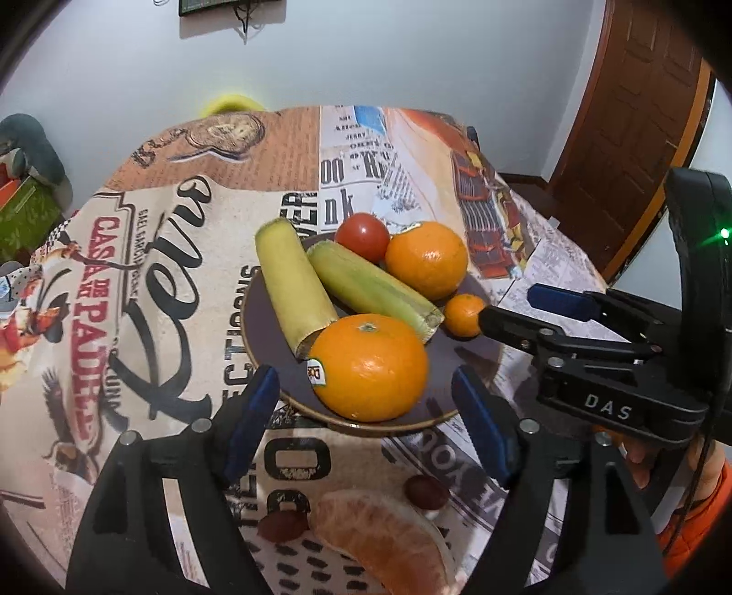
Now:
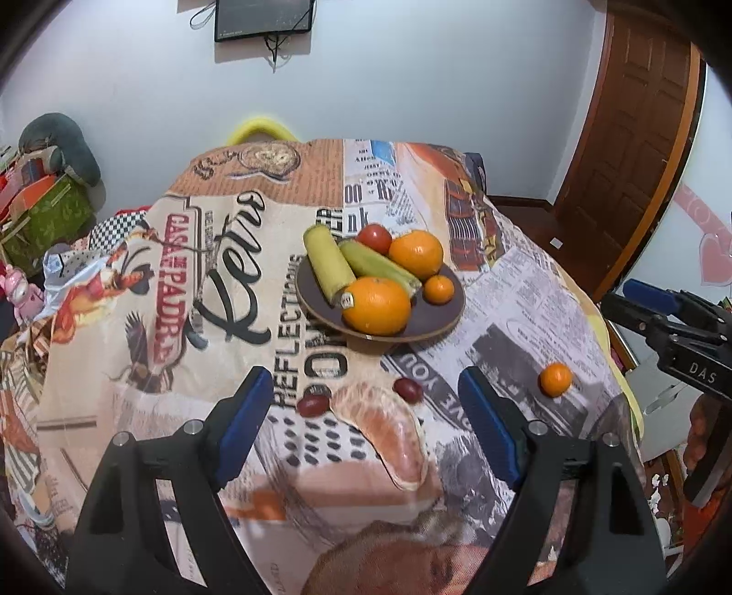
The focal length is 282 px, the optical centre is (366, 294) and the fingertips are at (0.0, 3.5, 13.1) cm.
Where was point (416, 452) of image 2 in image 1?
[441, 586]
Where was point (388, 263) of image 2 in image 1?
[386, 279]
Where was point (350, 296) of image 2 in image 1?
[320, 366]
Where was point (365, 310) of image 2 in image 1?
[347, 389]
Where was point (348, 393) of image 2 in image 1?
[336, 511]
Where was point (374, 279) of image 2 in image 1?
[362, 325]
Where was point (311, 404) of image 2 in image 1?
[280, 524]
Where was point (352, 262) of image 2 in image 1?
[329, 281]
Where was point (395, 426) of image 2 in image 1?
[410, 560]
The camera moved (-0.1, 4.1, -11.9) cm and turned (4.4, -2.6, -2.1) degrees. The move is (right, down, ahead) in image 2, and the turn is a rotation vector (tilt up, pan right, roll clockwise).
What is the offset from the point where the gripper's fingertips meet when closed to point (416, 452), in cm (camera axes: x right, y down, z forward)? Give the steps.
Same point in image 1: (441, 586)
Lens distortion: too large to triangulate
Estimated depth ≈ 18.9 cm
Right of the camera ≈ 3.8 cm
Down from the camera ≈ 12.1 cm
From the fingertips = (right, down, depth) - fingertips = (3.8, 12.1, 18.9) - (0.0, 3.5, 13.1) = (3.8, 8.6, 5.8) cm
Would the fingertips close on that exact spot? no
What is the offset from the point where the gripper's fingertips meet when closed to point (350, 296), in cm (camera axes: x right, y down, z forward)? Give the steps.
Same point in image 1: (320, 366)
Lens distortion: small
Without the rotation = (320, 366) rotated by (-4.4, 2.6, 2.1) degrees = (329, 387)
Parallax in y = 387 - 296 = 91 px
Pixels from centre = 387 - 294 = 93 px
Depth = (focal length × move down - pixels from centre × move ahead) / parallax = (282 × 4.1 - 93 × (-11.9)) / 91 = (1156.2 - (-1106.7)) / 91 = 2262.9 / 91 = 24.9 cm
Right of the camera = (x - centre x) × depth / focal length = (350 - 366) × 24.9 / 282 = -1.4 cm
Down from the camera = (y - centre y) × depth / focal length = (296 - 294) × 24.9 / 282 = 0.2 cm
From the fingertips = (right, down, depth) - fingertips = (-1.4, 0.2, 24.9) - (0.0, 3.5, 13.1) = (-1.4, -3.3, 11.8) cm
Would the fingertips close on that exact spot? no
